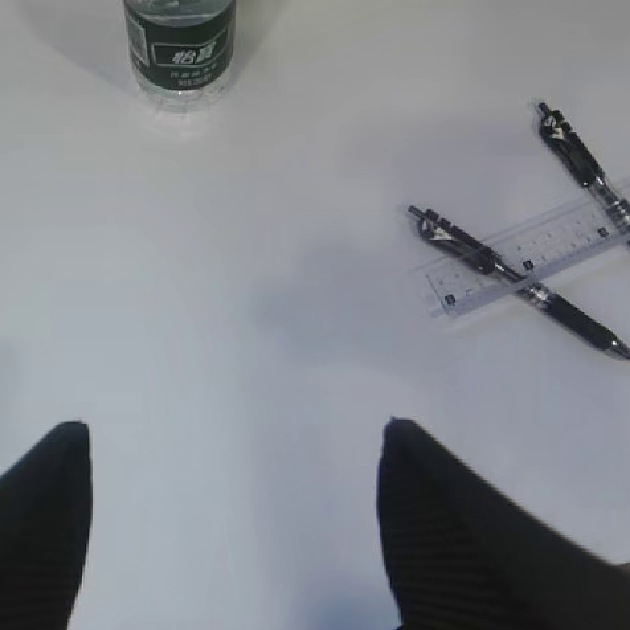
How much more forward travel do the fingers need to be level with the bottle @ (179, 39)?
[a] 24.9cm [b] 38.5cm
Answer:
[a] 24.9cm
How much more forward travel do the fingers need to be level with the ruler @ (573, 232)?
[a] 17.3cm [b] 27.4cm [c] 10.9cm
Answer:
[b] 27.4cm
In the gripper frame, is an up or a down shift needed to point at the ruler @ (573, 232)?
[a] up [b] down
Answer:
[b] down
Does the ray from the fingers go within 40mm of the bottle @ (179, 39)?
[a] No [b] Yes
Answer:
[a] No
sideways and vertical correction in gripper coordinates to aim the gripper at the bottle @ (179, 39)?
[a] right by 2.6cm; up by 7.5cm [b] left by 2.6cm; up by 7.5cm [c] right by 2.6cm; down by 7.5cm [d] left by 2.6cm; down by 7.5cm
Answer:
[b] left by 2.6cm; up by 7.5cm
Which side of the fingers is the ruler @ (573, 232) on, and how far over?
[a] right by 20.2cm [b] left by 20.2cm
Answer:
[a] right by 20.2cm
